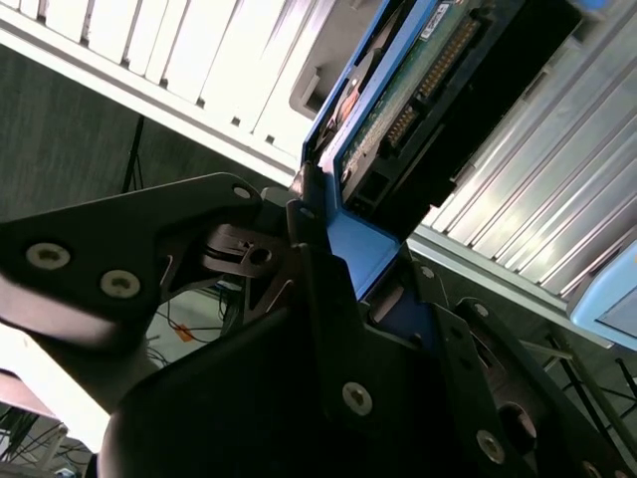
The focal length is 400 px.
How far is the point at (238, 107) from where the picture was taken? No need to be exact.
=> 0.40 m
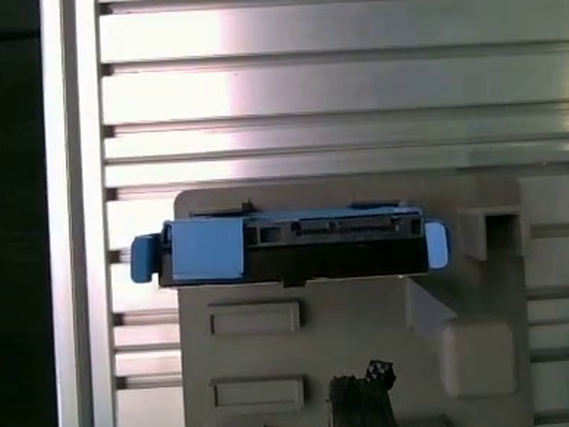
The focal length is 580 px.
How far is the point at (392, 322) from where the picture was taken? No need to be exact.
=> 0.36 m
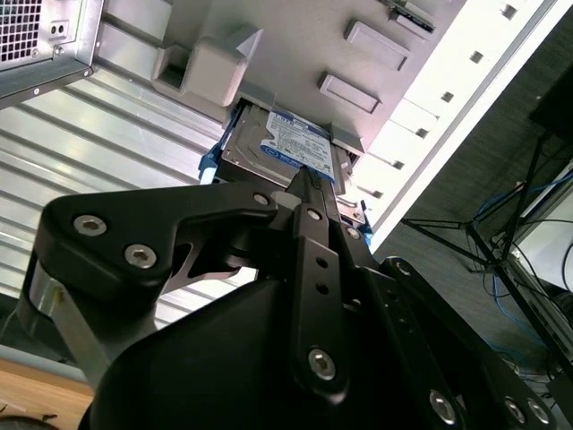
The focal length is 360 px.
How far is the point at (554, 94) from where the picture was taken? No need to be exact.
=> 1.07 m
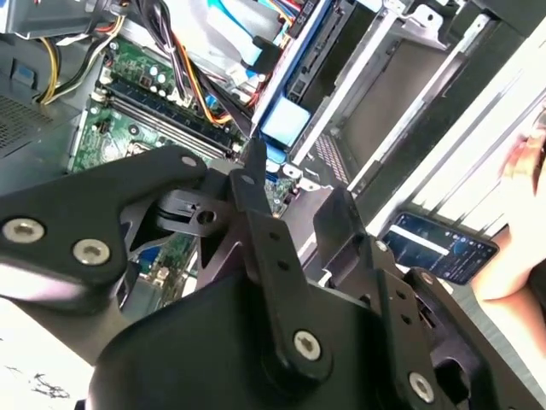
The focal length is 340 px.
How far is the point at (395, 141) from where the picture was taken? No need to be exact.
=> 0.21 m
